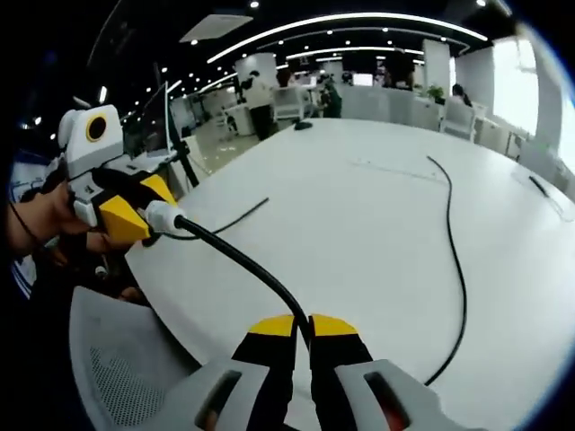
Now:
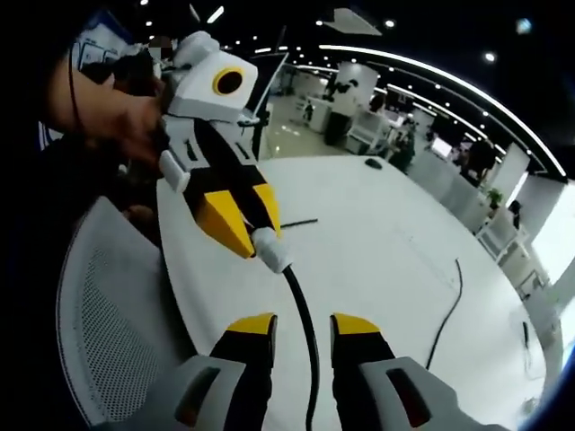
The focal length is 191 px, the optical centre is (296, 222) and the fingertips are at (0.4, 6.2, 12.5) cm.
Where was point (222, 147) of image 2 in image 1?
[112, 174]
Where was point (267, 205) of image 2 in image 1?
[155, 188]
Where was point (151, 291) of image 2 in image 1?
[156, 345]
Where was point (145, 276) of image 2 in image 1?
[145, 336]
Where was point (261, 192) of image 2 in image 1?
[149, 182]
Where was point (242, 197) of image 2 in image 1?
[129, 194]
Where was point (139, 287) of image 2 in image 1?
[143, 346]
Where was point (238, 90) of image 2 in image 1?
[107, 128]
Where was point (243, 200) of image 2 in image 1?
[131, 194]
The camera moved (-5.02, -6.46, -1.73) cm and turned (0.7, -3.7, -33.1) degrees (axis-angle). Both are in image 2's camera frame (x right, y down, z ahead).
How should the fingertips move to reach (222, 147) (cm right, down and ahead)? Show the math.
Same point in image 1: (112, 174)
Lens distortion: too large to triangulate
Estimated depth ≈ 14.1 cm
Right of the camera ≈ -6.2 cm
Down from the camera ≈ -6.3 cm
Offset = (right, down, depth) − fingertips = (-6.2, -6.3, 14.1) − (0.4, 6.2, 12.5) = (-6.6, -12.5, 1.6) cm
Between the fingers? no
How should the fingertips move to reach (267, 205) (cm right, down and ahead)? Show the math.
Same point in image 1: (155, 188)
Lens distortion: too large to triangulate
Estimated depth ≈ 13.6 cm
Right of the camera = (x − centre x) × depth / focal length = (267 − 296) × 13.6 / 191 = -2.1 cm
Down from the camera = (y − centre y) × depth / focal length = (205 − 222) × 13.6 / 191 = -1.2 cm
Offset = (right, down, depth) − fingertips = (-2.1, -1.2, 13.6) − (0.4, 6.2, 12.5) = (-2.5, -7.4, 1.1) cm
Between the fingers? no
